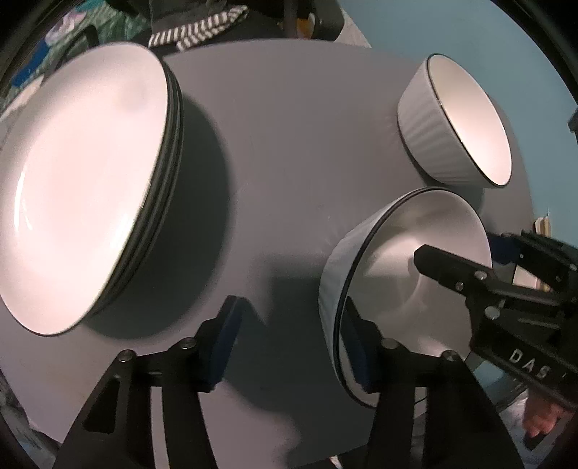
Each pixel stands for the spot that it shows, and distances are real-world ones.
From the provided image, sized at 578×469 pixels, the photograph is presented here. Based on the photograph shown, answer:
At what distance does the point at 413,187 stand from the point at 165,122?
17.0 cm

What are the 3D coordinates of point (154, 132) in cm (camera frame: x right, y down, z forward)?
(-5.9, -4.8, 7.5)

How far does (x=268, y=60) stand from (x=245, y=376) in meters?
0.233

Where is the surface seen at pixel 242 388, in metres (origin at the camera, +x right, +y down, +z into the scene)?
(-0.031, 0.101, 0.128)

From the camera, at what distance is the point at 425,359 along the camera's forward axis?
0.067 metres

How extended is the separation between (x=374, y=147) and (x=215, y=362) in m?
0.165

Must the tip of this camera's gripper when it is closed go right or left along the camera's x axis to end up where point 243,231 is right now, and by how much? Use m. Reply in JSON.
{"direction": "left", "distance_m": 0.026}

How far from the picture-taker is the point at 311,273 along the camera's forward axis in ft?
0.446

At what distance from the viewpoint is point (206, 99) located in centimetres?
12.2

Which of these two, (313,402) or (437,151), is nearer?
(437,151)

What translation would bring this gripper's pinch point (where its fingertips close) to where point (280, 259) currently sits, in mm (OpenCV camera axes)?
(-4, -25, 2)

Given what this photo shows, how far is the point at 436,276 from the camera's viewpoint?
9.9cm

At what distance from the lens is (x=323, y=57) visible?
13.8 cm

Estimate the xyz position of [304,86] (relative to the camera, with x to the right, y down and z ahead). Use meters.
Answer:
(0.012, -0.117, 0.135)

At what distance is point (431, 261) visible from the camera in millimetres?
105

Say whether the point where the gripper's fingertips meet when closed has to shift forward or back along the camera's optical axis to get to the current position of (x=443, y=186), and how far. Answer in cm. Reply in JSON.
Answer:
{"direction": "forward", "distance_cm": 2.9}

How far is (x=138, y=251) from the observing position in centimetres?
8.8

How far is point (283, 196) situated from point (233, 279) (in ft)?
0.191

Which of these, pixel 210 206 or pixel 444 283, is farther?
pixel 210 206

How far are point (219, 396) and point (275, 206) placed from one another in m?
0.137

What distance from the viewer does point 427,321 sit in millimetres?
130

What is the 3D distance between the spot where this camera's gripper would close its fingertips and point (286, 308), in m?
0.007

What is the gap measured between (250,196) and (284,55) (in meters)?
0.126

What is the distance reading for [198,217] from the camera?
123 mm
